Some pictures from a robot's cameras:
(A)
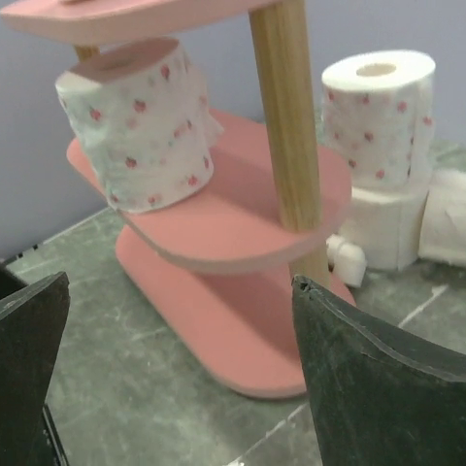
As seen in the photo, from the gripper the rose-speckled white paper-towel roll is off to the right.
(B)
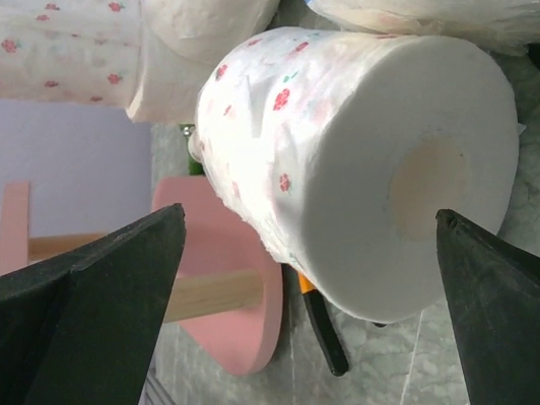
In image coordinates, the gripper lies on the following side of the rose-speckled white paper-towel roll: right.
